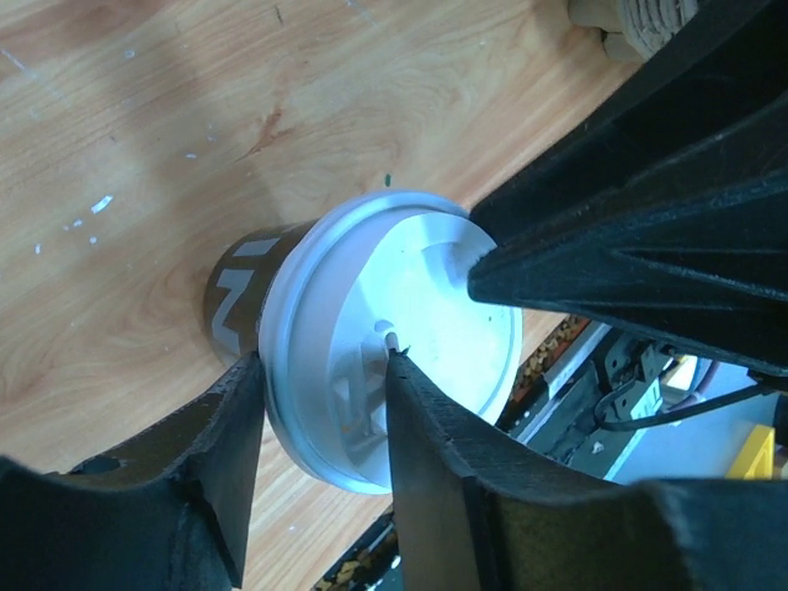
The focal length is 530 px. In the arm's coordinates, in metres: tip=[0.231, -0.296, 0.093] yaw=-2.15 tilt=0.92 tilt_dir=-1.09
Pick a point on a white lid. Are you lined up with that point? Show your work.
White lid: pixel (368, 294)
Going straight down, the gripper lands at: (324, 363)
Gap right in the picture ≈ 0.002 m
Gap up in the picture ≈ 0.021 m
Picture right, in the arm's axes = (cos(yaw), sin(yaw)) = (cos(-2.15), sin(-2.15)) = (-0.547, -0.837)
Picture up, in the arm's axes = (-sin(yaw), cos(yaw)) = (0.837, -0.547)
Move = gap right × picture right + gap up × picture up = 0.002 × (-0.547, -0.837) + 0.021 × (0.837, -0.547) = (0.016, -0.013) m
Target = tip + move = (0.231, -0.296) + (0.016, -0.013) = (0.247, -0.309) m
Length of the move = √(0.016² + (-0.013)²) = 0.021 m
Lined up (within 0.02 m)? 0.021 ≥ 0.02, so no
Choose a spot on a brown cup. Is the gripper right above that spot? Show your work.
Brown cup: pixel (249, 264)
Going straight down, the gripper lands at: (324, 363)
Gap right in the picture ≈ 0.004 m
Gap up in the picture ≈ 0.024 m
Picture right, in the arm's axes = (cos(yaw), sin(yaw)) = (cos(-2.15), sin(-2.15)) = (-0.547, -0.837)
Picture up, in the arm's axes = (-sin(yaw), cos(yaw)) = (0.837, -0.547)
Move = gap right × picture right + gap up × picture up = 0.004 × (-0.547, -0.837) + 0.024 × (0.837, -0.547) = (0.018, -0.016) m
Target = tip + move = (0.231, -0.296) + (0.018, -0.016) = (0.249, -0.312) m
Length of the move = √(0.018² + (-0.016)²) = 0.024 m
Lined up (within 0.02 m)? 0.024 ≥ 0.02, so no
